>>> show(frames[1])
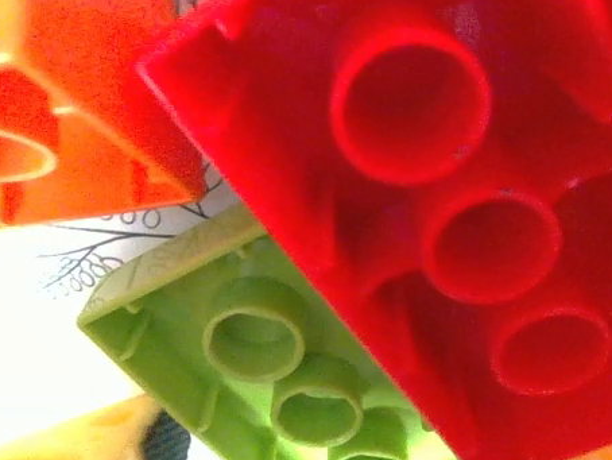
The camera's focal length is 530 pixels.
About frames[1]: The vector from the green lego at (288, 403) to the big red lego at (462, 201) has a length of 47 mm.
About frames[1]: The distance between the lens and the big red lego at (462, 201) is 42 mm.
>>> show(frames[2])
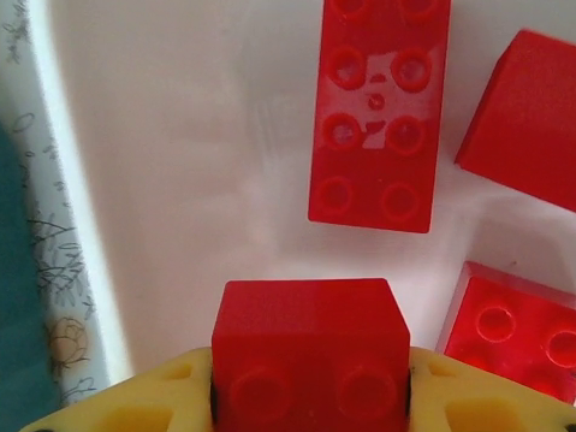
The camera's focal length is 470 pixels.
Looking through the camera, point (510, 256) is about 128 mm away.
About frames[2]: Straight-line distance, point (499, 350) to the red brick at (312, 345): 63 mm.
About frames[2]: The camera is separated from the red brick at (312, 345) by 73 mm.
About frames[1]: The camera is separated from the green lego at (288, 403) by 77 mm.
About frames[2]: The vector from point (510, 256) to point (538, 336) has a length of 25 mm.
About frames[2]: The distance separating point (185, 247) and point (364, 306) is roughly 52 mm.
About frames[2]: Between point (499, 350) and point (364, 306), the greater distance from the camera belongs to point (499, 350).
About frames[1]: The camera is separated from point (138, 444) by 73 mm.
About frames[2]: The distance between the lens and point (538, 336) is 109 mm.
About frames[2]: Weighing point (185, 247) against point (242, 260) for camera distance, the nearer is point (185, 247).
